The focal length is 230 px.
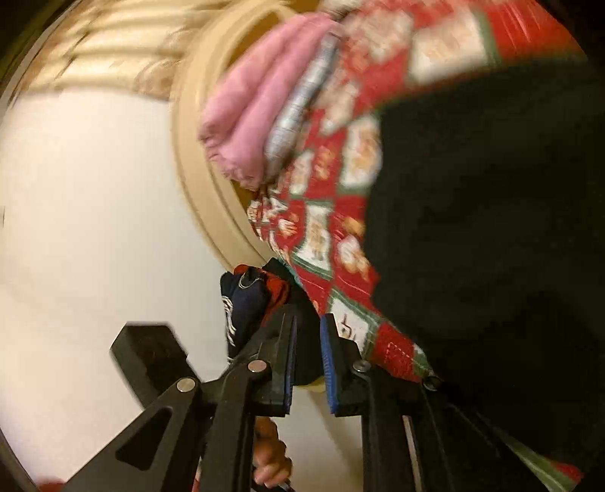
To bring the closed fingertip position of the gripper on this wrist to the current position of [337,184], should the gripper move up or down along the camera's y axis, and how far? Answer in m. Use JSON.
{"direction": "up", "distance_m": 0.120}

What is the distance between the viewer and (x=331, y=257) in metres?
0.237

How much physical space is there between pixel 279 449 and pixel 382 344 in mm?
126

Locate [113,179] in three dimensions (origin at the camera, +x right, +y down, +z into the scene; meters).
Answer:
(-0.757, -0.319, 0.645)

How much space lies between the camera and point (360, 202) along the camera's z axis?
194 mm

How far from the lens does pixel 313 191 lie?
0.306 metres

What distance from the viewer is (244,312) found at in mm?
586

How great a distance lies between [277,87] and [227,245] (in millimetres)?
582

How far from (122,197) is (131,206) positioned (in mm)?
58

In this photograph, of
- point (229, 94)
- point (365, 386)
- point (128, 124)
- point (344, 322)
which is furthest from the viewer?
point (128, 124)

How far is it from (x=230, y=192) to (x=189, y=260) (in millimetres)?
297

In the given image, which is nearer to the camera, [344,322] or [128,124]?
[344,322]

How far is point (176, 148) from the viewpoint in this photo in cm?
69.2

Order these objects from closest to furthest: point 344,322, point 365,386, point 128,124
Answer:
point 365,386 < point 344,322 < point 128,124

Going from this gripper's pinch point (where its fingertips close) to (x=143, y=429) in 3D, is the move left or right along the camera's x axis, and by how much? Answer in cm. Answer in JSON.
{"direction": "left", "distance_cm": 4.9}

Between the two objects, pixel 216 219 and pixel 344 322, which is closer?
pixel 344 322

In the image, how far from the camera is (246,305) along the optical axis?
59.9cm

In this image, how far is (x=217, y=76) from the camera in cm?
65.1

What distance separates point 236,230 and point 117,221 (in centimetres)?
49.9

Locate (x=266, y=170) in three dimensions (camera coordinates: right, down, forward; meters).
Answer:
(-0.093, -0.220, 0.534)

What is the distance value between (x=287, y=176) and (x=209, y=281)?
0.569 metres

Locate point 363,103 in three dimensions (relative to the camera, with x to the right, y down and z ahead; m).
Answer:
(0.064, -0.171, 0.205)

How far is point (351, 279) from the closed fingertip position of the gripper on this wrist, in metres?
0.081

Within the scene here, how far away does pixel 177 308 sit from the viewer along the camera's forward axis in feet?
2.610

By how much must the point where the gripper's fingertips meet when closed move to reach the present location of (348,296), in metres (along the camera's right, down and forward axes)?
(0.037, -0.005, 0.071)

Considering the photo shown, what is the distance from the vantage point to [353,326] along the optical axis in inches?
7.46

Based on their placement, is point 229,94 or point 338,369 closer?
point 338,369
